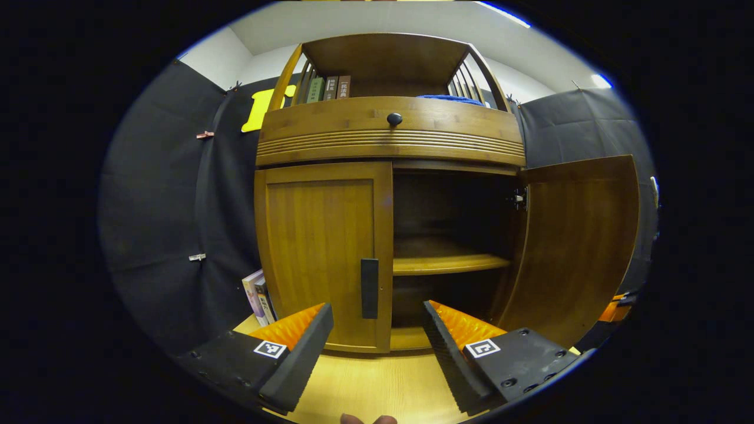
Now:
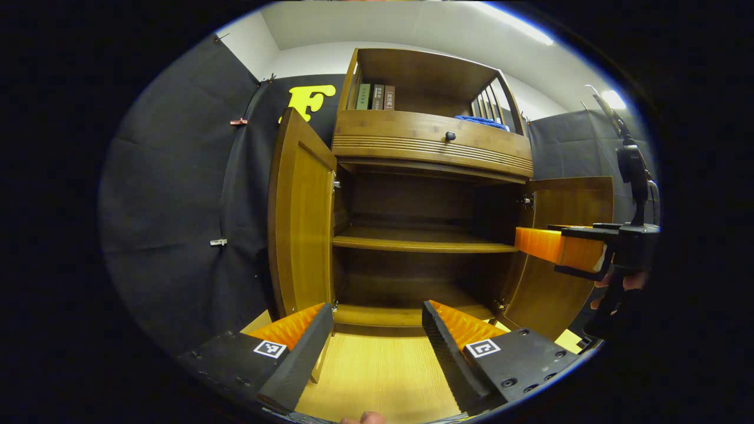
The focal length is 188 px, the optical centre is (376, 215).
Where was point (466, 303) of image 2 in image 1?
hidden
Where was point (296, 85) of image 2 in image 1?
[259, 89]
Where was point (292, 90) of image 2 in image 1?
[254, 96]
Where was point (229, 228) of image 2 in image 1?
[206, 243]
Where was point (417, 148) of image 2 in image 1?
[352, 142]
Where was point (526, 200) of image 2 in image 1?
[518, 197]
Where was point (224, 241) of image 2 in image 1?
[202, 256]
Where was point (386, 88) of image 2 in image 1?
[340, 78]
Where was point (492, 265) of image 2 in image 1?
[479, 277]
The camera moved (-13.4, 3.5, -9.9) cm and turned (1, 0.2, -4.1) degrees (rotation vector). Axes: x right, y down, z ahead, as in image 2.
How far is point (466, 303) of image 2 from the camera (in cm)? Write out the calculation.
In image 1: hidden, so can't triangulate
Depth by eye ≈ 59.1 cm
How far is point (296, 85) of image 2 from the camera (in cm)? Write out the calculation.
In image 1: (259, 89)
Lens distortion: too large to triangulate
Depth by eye ≈ 79.6 cm
